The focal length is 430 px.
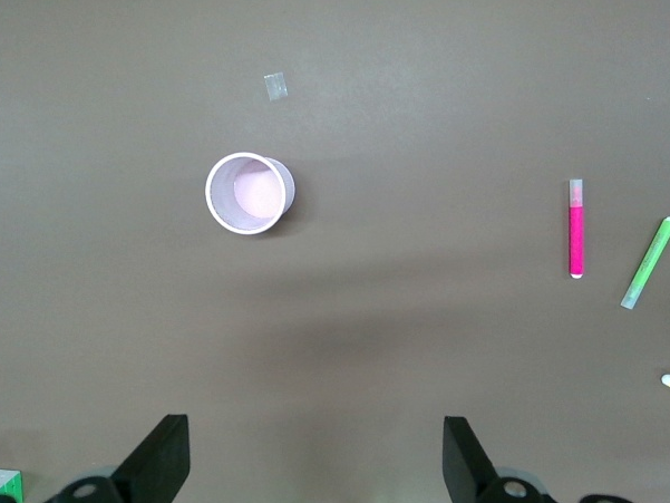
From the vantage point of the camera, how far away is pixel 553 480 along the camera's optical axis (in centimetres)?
63.6

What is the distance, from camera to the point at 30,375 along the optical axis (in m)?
0.645

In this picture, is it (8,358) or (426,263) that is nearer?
(426,263)

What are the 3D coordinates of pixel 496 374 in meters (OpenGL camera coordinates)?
(0.232, -0.176, -0.609)

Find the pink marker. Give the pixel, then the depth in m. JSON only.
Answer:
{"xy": [575, 234], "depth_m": 0.561}

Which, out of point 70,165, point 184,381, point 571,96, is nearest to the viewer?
point 571,96

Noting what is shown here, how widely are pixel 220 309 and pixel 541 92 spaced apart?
511 mm

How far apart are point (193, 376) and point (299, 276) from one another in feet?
0.725

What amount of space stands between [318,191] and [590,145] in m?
0.354

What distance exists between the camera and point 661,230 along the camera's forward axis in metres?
0.552

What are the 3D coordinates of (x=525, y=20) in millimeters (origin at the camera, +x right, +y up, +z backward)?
(231, 280, -522)

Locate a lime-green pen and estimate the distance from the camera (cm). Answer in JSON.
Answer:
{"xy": [650, 263], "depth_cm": 55.6}

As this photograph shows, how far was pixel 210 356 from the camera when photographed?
0.625m

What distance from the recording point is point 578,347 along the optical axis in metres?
0.595

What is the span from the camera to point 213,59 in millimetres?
550

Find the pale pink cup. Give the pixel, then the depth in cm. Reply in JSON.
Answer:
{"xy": [250, 191], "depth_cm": 57.2}

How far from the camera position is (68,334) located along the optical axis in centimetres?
63.0

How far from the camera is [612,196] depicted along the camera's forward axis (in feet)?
1.821

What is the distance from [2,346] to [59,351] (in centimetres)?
8.5

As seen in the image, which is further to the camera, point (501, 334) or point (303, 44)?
point (501, 334)
